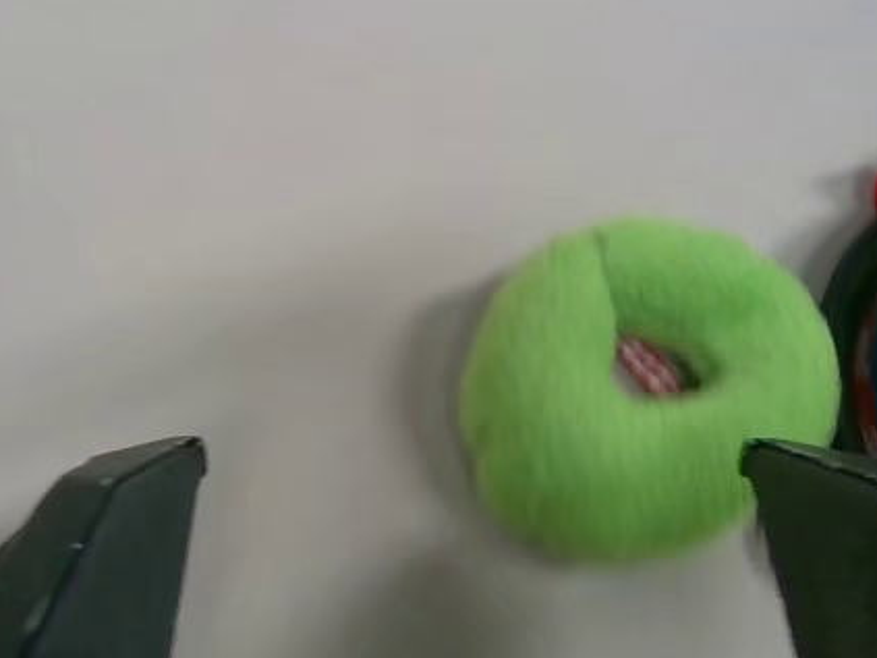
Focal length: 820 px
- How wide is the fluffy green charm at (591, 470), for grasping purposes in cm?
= 6.9
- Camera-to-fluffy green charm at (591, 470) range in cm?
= 12.7
